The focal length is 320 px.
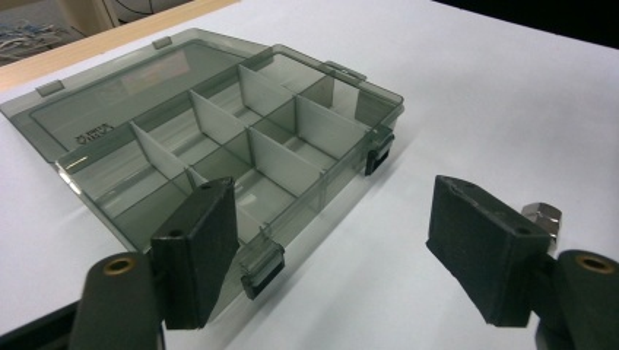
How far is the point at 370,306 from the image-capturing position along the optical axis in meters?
0.177

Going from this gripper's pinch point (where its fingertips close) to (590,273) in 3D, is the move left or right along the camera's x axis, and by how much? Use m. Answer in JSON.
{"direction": "right", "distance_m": 0.044}

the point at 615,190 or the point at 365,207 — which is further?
the point at 615,190

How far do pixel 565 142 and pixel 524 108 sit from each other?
0.158 feet

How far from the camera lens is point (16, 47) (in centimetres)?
158.7

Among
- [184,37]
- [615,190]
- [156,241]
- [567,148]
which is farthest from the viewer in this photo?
[184,37]

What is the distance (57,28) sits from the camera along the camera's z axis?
5.685 ft

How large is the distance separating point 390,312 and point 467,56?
0.318 meters

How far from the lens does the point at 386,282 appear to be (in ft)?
0.612

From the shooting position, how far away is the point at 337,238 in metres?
0.205

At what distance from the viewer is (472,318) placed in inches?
6.87

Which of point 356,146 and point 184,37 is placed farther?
point 184,37

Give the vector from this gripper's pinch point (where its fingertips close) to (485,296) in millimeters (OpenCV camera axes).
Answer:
(33, 22, -38)

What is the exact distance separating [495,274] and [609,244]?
21.0 cm

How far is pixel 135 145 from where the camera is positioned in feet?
0.804

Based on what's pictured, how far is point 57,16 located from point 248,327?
2.325 metres

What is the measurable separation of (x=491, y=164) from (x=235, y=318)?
0.727 ft

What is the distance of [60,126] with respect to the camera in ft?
0.850

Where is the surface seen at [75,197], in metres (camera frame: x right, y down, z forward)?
(-0.162, 0.015, 0.217)

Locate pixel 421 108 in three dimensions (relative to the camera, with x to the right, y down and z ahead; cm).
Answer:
(10.5, -6.3, 29.8)

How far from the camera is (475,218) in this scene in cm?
7.9

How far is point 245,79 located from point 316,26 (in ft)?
0.614

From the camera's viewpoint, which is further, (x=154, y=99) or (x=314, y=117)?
(x=154, y=99)

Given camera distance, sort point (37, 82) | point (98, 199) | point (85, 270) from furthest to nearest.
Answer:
1. point (37, 82)
2. point (98, 199)
3. point (85, 270)

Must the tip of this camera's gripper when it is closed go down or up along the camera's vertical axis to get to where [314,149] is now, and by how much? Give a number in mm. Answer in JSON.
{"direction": "up", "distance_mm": 28}

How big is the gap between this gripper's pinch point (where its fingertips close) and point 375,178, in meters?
0.132

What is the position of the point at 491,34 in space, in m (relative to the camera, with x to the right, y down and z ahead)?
(0.232, -0.180, 0.401)
